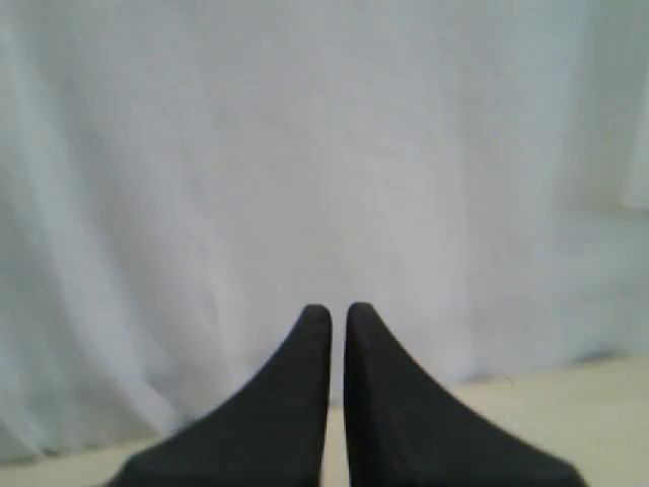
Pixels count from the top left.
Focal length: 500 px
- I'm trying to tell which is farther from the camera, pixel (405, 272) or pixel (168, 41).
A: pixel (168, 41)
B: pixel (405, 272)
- B: pixel (405, 272)
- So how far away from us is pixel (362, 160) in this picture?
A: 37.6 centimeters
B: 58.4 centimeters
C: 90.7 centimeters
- B: 58.4 centimeters
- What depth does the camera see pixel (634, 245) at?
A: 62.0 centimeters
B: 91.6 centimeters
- A: 62.0 centimeters
